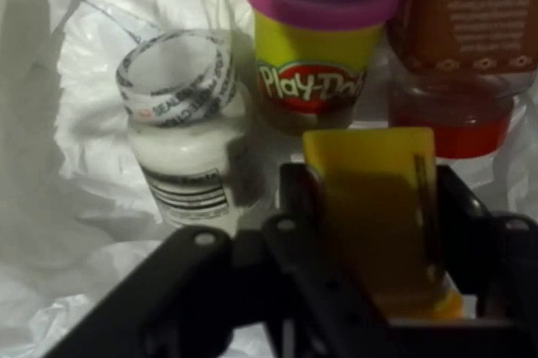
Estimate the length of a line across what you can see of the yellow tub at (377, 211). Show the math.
Physical size ≈ 2.9 cm
Edge pixels: (329, 234), (436, 216)
Size in pixels = √((436 − 329)² + (234 − 216)²) = 109 px
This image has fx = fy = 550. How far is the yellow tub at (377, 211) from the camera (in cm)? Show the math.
Depth = focal length × physical size ÷ size in pixels = 550 × 2.9 ÷ 109 = 14.6 cm
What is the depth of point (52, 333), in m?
0.20
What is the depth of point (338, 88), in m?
0.18
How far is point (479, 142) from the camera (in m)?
0.20
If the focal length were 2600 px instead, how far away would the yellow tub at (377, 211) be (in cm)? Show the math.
Depth = focal length × physical size ÷ size in pixels = 2600 × 2.9 ÷ 109 = 69.2 cm
